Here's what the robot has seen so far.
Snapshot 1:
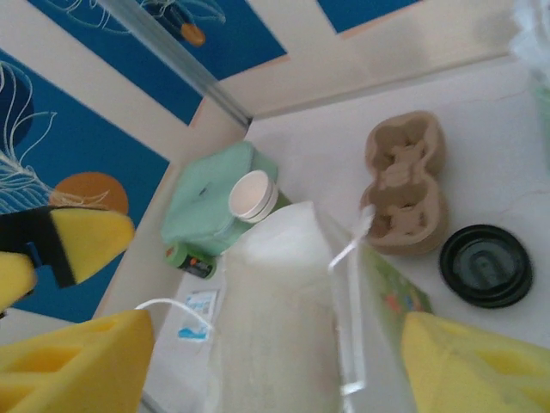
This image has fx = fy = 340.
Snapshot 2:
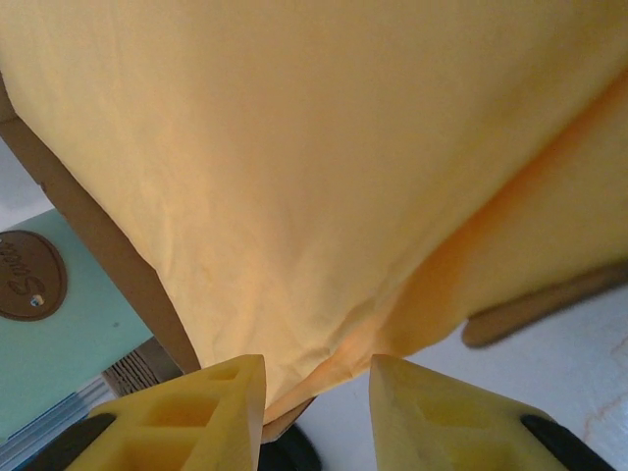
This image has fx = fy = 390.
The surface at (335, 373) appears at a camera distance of 10.8 cm.
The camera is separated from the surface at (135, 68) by 10.4 cm.
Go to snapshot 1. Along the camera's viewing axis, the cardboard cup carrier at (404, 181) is 45.4 cm out.
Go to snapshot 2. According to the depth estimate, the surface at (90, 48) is 11.5 cm from the camera.
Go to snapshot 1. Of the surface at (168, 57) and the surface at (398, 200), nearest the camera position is the surface at (398, 200).
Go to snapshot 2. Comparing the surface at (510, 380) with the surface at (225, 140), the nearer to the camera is the surface at (225, 140).
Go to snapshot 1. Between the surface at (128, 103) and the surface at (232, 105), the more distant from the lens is the surface at (232, 105).
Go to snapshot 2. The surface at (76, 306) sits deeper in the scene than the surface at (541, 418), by 13.9 cm.
